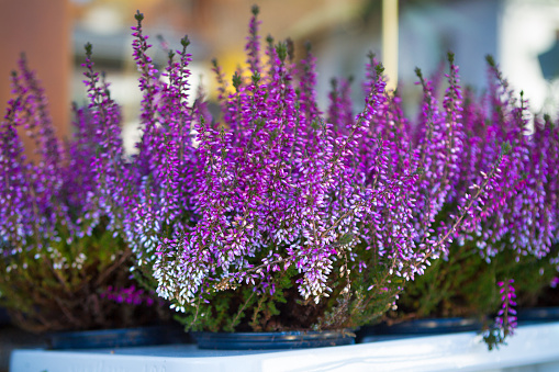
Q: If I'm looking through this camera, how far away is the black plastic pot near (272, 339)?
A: 27.8 inches
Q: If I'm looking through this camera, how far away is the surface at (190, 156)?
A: 29.1 inches
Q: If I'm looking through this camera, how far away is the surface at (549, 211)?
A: 32.0 inches
